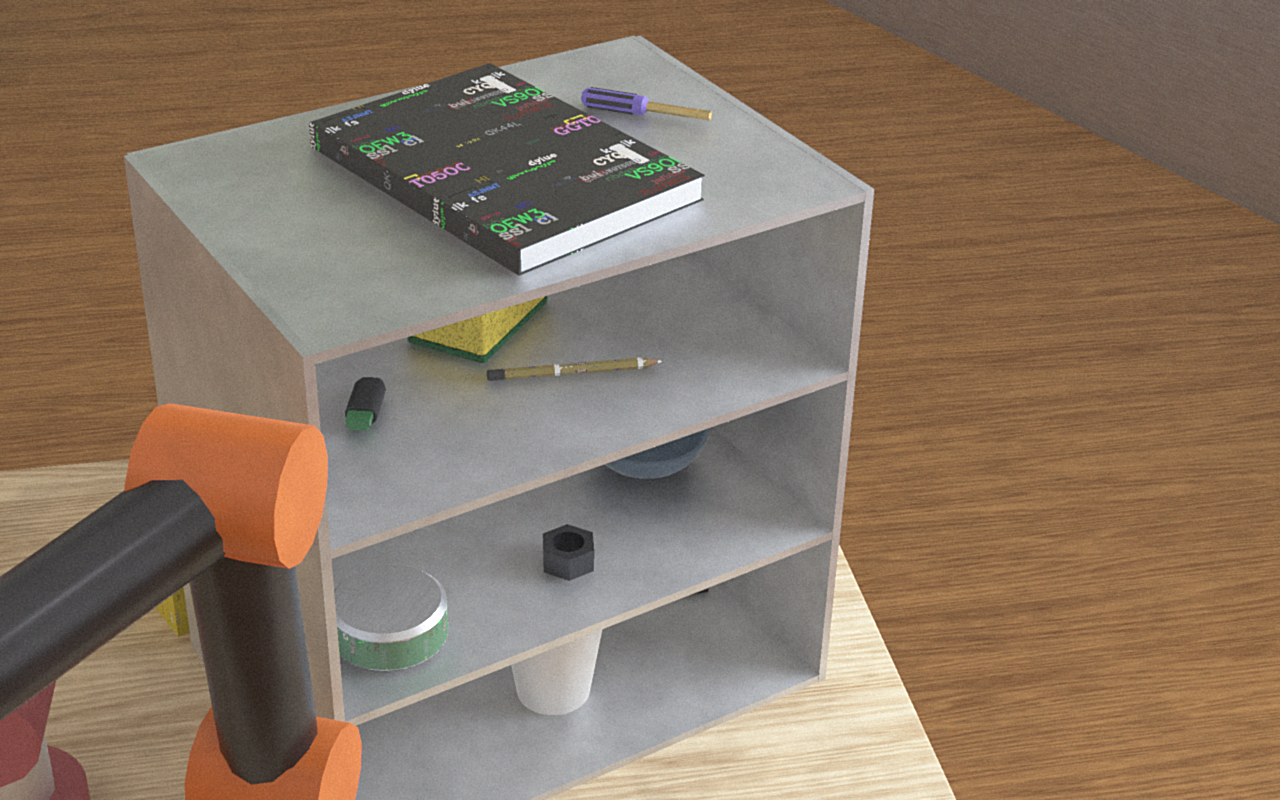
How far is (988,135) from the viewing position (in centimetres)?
415.2

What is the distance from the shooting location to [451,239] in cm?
129.9

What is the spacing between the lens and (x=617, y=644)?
64.73 inches

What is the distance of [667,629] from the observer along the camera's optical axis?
1.662 metres

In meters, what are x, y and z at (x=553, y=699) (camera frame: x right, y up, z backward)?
(-0.069, -0.239, -1.558)

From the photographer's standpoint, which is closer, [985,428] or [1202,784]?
[1202,784]

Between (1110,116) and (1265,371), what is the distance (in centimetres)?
90.8

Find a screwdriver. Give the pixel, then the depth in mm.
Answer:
(635,104), 1453 mm

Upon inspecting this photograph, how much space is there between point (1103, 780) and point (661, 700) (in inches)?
45.92

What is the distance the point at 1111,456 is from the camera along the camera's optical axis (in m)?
3.176

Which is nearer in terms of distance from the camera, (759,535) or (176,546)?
(176,546)

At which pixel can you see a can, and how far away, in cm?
(390, 617), 138.3 cm

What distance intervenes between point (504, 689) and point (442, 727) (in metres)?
0.065

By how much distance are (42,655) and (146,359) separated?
7.764ft

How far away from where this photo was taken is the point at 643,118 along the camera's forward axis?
4.784ft

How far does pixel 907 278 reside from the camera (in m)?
3.641

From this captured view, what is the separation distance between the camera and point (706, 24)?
15.140 ft

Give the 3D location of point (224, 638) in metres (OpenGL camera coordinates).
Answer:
(-0.251, -0.144, -1.180)

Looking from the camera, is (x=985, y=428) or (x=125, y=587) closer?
(x=125, y=587)
